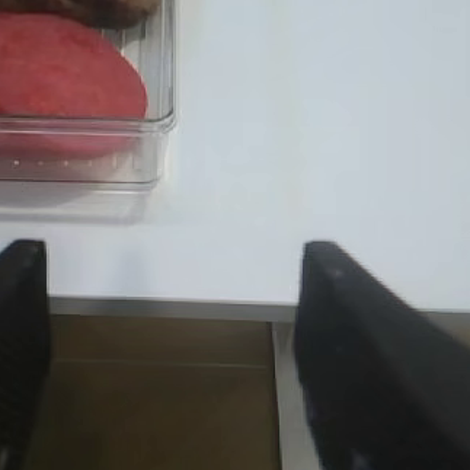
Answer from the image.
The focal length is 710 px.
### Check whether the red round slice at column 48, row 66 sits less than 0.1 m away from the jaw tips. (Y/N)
N

